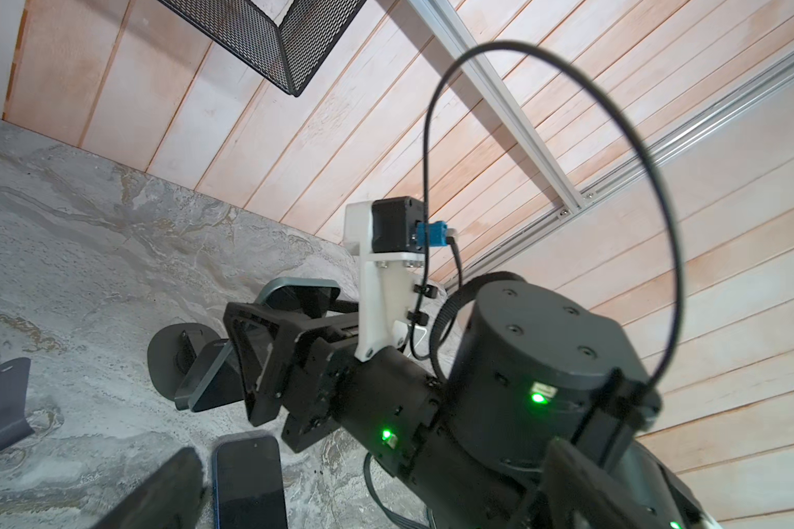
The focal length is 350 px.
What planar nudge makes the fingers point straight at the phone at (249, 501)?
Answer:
12.0 cm to the left, then 26.5 cm down
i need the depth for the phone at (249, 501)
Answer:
about 34.7 cm
